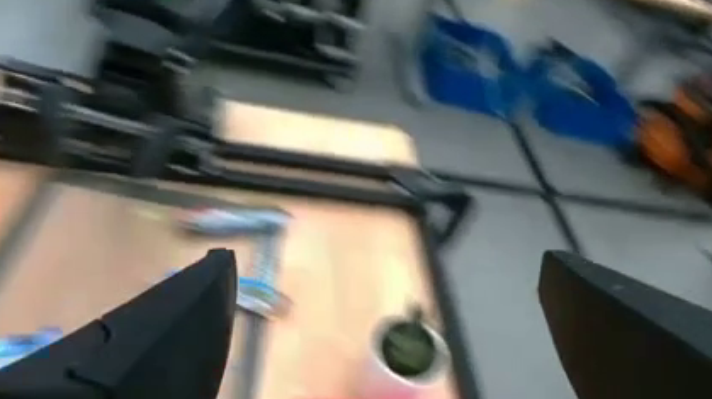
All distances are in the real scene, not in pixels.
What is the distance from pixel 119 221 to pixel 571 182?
2.236m

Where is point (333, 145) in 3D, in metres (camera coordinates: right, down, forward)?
(-0.034, -0.083, 0.832)

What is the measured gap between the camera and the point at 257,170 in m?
0.738

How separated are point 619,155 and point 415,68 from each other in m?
1.116

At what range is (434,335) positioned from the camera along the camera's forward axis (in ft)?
1.806

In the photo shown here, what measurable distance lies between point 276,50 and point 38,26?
994 millimetres

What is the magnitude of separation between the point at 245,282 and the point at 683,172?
2638 millimetres

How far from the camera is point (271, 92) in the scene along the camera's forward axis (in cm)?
229.0

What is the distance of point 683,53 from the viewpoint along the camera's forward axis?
3619mm

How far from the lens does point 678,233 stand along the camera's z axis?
8.031ft

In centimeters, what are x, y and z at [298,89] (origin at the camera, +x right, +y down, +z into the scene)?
(-25.3, -48.1, 237.1)

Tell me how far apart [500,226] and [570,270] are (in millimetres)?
2089

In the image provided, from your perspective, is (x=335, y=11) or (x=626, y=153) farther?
(x=626, y=153)

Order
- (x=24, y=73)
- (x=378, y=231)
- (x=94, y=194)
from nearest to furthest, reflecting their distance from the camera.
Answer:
(x=24, y=73), (x=94, y=194), (x=378, y=231)

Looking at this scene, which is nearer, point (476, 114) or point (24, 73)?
point (24, 73)

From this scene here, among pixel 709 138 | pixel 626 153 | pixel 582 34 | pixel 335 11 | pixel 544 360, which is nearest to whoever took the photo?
pixel 544 360

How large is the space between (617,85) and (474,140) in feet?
3.211

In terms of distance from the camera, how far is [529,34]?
3.382 meters

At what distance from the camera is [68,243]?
1.933 ft

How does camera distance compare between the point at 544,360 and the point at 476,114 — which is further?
the point at 476,114

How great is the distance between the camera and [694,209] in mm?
2623

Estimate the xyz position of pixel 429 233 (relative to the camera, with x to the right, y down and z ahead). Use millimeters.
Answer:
(97, 45, 747)

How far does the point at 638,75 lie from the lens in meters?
3.010
